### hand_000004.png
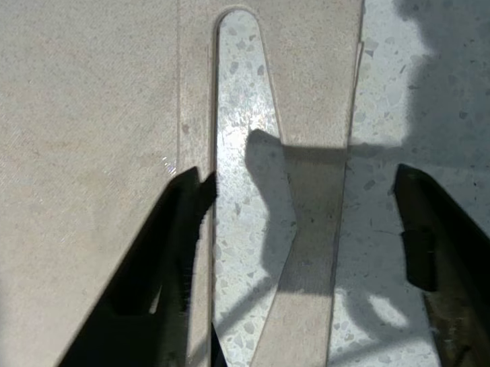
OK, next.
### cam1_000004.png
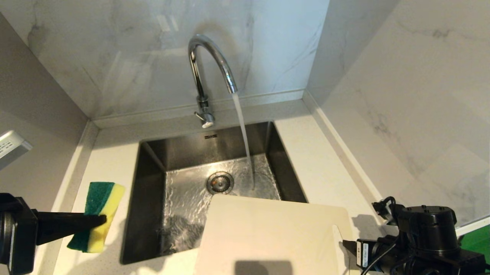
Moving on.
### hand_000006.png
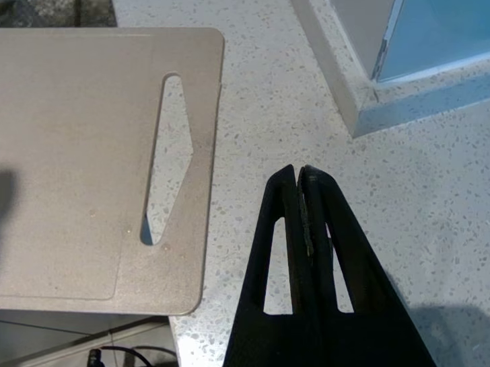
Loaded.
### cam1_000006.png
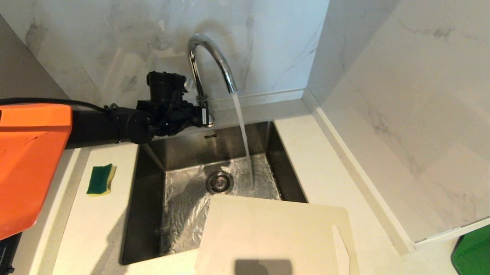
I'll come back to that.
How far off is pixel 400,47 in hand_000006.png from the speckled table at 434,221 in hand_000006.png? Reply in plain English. Estimated: 13.8 centimetres.
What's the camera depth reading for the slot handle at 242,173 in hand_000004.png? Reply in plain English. Estimated at 16.3 centimetres.
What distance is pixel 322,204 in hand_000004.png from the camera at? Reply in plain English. 16.0 centimetres, roughly.
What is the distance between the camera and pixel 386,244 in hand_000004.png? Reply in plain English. It's 15.8 centimetres away.
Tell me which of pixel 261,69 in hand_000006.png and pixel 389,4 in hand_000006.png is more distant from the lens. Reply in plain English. It would be pixel 261,69 in hand_000006.png.
